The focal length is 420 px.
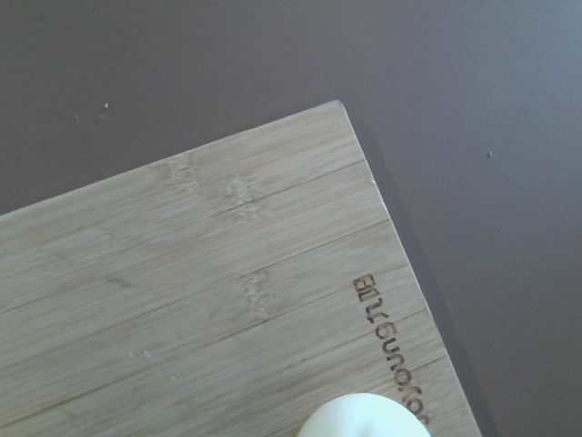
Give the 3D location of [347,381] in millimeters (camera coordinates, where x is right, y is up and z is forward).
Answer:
(25, -71, 187)

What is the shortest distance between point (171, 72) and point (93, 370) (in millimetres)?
149

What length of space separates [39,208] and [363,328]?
0.508 ft

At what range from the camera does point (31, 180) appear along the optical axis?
20.7 cm

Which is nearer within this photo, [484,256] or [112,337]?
[112,337]

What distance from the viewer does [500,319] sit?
0.711 ft

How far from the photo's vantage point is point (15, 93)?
213 millimetres

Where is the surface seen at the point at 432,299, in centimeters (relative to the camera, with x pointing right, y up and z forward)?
(7.2, -4.0, 21.5)

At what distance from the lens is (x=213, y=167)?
19.8cm

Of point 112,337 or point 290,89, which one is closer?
point 112,337

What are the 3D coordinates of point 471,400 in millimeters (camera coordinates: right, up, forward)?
(89, -88, 208)

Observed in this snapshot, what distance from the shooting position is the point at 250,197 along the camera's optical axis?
197 mm

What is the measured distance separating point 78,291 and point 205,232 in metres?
0.060

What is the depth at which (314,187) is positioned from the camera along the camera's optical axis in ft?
0.658

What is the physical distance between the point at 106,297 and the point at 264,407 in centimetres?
8.3

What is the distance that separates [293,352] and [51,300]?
0.107m

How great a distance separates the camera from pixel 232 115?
221 millimetres

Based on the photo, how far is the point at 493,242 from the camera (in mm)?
223

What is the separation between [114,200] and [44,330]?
6.3 centimetres

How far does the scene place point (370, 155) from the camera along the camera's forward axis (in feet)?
0.733

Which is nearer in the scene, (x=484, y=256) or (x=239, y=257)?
(x=239, y=257)
